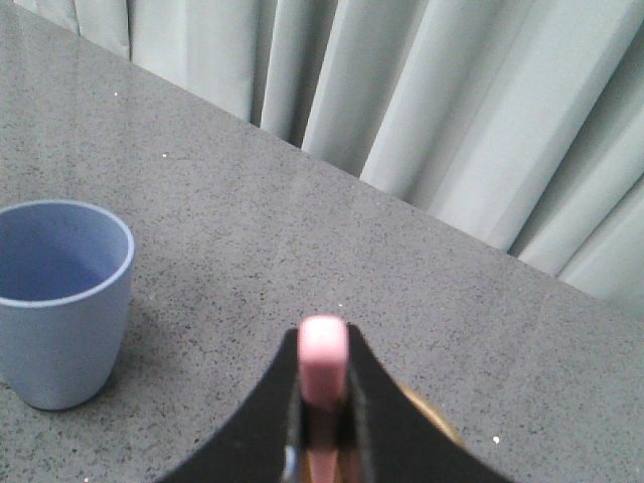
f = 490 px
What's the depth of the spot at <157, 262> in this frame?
15.8 inches.
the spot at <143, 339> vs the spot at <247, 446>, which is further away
Looks like the spot at <143, 339>.
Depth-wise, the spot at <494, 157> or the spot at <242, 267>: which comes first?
It looks like the spot at <242, 267> is nearer.
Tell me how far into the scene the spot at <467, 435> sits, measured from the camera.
The depth is 13.6 inches.
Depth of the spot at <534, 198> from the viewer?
About 19.8 inches.
